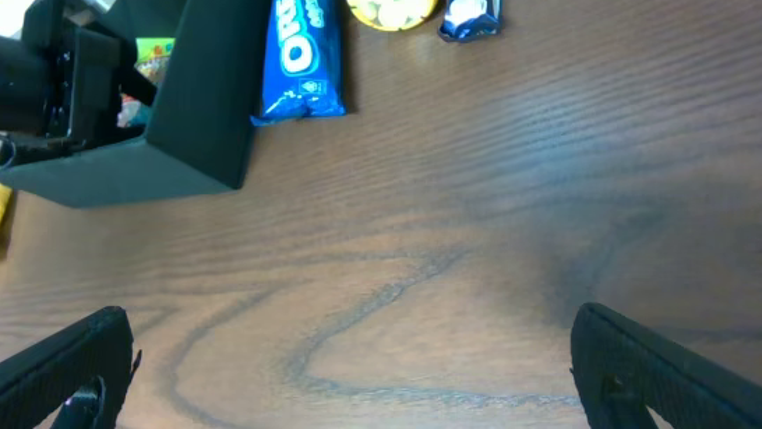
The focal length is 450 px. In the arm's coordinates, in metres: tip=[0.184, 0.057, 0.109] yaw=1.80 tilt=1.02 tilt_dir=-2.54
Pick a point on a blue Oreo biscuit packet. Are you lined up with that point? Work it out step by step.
Blue Oreo biscuit packet: pixel (303, 67)
Going straight down, the gripper lands at: (496, 379)
Offset right in the image ≈ -0.082 m
Offset up in the image ≈ 0.176 m
Image right, in the arm's axes = (cos(yaw), sin(yaw)) = (cos(1.80), sin(1.80)) = (-0.227, 0.974)
Image up, in the arm's axes = (-sin(yaw), cos(yaw)) = (-0.974, -0.227)
Move = offset right * image right + offset up * image up = -0.082 * (-0.227, 0.974) + 0.176 * (-0.974, -0.227) = (-0.153, -0.120) m
New position = tip + move = (0.184, 0.057) + (-0.153, -0.120) = (0.031, -0.063) m
Length of the move = sqrt((-0.153)^2 + (-0.120)^2) = 0.194 m
Lined up (within 0.02 m)? 0.194 >= 0.02, so no
